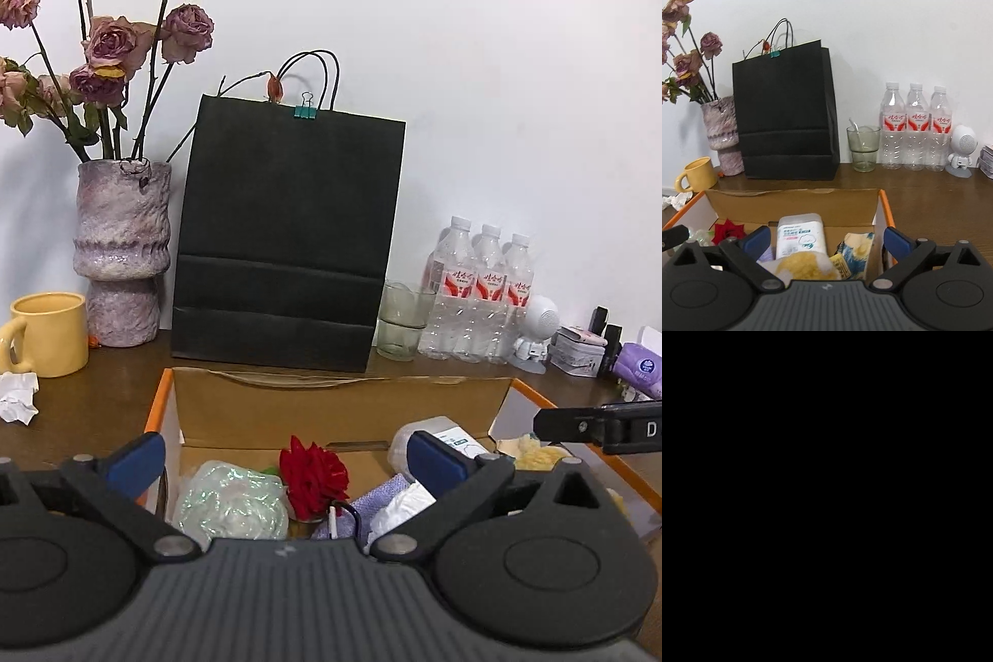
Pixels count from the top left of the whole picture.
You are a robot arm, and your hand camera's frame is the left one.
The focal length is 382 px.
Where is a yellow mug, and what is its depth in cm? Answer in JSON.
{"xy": [45, 334], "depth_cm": 34.8}
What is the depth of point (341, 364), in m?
0.490
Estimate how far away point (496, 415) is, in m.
0.349
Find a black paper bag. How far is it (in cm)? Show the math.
Position in the image: (289, 235)
Edge pixels: (180, 224), (389, 252)
Apparent span = sqrt((389 - 180)^2 + (252 - 224)^2) = 211 px
Physical span ≈ 25.1 cm
Depth = focal length * physical span / apparent span = 382 * 25.1 / 211 = 45.4 cm
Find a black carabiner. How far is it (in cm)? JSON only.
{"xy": [347, 517], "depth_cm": 20.7}
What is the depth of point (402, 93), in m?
0.474
